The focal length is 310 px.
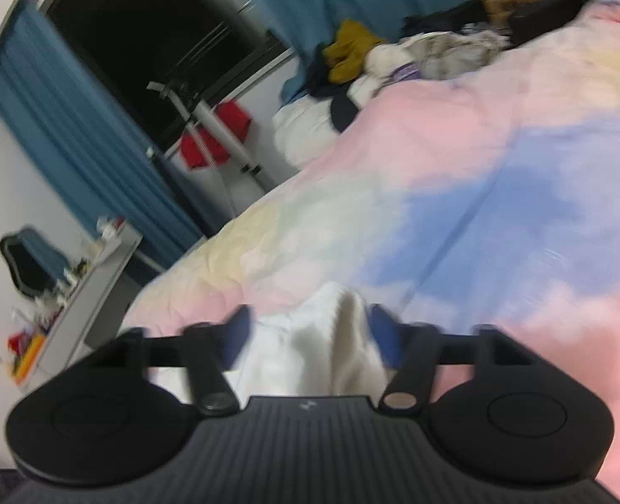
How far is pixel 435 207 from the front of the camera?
1.117 feet

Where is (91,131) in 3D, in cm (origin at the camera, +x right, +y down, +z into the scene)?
(-135.3, -72.6, 146.9)

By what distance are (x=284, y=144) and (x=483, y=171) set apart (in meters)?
0.92

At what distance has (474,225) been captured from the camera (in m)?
0.30

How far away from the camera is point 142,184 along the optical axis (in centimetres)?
169.6

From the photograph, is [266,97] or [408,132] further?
[266,97]

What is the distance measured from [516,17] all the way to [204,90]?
1554 mm

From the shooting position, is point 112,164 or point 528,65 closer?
point 528,65

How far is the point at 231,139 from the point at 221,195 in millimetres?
498

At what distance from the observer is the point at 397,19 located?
1161 mm

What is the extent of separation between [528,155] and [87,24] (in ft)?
7.40

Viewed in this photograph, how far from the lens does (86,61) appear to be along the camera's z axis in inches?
50.80

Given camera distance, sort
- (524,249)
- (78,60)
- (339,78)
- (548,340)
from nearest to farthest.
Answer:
(548,340), (524,249), (339,78), (78,60)

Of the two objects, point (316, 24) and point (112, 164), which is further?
point (112, 164)

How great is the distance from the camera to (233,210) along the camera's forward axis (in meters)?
1.76

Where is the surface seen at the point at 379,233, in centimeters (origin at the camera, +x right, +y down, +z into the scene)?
(8.4, -2.3, 37.1)

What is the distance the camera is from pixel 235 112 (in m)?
1.45

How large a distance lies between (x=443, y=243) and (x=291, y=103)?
1173 millimetres

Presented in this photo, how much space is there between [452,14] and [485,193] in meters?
1.38

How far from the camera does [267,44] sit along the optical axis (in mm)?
1363

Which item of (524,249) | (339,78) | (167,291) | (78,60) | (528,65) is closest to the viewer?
(524,249)

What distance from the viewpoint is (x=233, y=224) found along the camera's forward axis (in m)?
0.68

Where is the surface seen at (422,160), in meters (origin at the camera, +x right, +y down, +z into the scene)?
(0.153, -0.124, 0.393)
